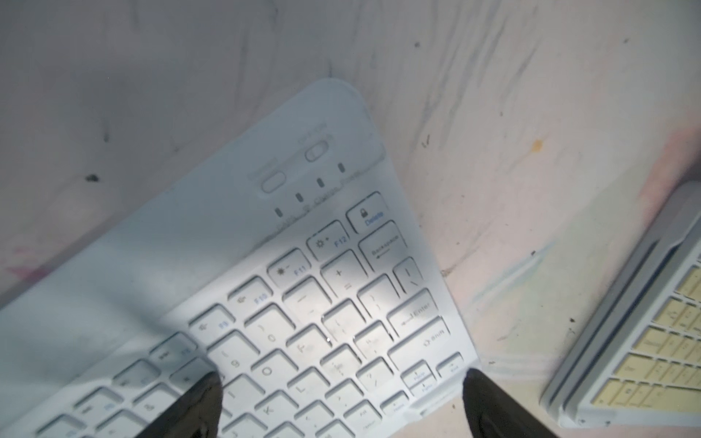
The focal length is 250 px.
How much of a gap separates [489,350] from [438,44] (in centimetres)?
13.4

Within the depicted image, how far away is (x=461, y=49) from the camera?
77 millimetres

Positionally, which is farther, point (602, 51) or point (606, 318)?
point (606, 318)

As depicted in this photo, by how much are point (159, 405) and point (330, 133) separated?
11.5cm

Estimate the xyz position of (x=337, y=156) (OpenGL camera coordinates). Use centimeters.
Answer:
(-0.2, 2.3, -8.0)

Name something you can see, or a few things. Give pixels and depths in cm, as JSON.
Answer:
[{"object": "white-keyed keypad", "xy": [303, 303], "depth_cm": 9.5}]

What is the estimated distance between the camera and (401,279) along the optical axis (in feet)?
0.334

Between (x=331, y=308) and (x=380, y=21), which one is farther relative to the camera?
(x=331, y=308)

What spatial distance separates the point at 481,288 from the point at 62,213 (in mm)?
152

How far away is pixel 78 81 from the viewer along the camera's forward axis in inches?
2.35

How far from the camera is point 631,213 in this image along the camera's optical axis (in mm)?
119

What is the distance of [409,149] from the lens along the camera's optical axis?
8.5 cm

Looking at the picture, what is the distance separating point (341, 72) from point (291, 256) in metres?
0.057

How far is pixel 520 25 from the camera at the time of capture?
0.259ft

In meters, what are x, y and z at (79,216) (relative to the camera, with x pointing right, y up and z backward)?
(-0.074, 0.005, -0.069)

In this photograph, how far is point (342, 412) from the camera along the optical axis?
12.0 cm

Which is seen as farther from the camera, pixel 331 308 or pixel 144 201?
pixel 331 308

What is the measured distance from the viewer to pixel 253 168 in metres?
0.075
